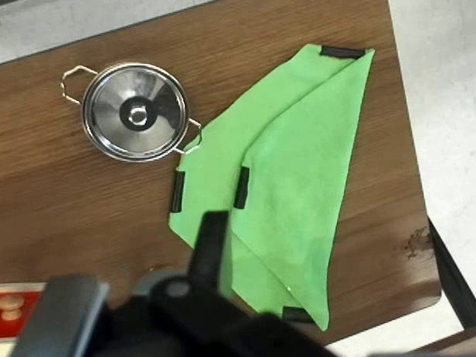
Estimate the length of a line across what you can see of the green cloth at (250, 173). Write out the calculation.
Physical span ≈ 18.2 cm
Endpoints: (180, 162), (344, 189)
Span in the image = √((344 - 180)² + (189 - 162)²) = 166 px
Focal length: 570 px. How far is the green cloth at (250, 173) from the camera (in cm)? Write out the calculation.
Depth = focal length · physical span / span in the image = 570 · 18.2 / 166 = 62.5 cm
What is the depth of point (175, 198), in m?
0.617
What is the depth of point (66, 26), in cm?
113.3
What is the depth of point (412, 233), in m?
0.692
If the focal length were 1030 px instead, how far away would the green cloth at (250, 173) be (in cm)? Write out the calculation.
Depth = focal length · physical span / span in the image = 1030 · 18.2 / 166 = 112.9 cm
